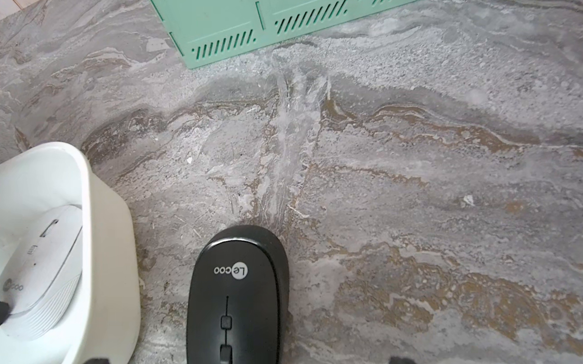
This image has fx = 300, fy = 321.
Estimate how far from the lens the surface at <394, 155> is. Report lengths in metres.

I'd estimate 0.220m.

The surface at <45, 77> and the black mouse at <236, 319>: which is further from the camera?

The surface at <45, 77> is deeper.

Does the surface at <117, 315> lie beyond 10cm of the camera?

yes

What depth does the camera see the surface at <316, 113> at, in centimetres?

I'd estimate 24.7cm.

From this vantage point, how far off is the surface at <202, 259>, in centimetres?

Estimated at 18.1cm.

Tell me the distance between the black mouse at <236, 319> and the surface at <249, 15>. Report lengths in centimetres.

Around 22.6cm, point to point.

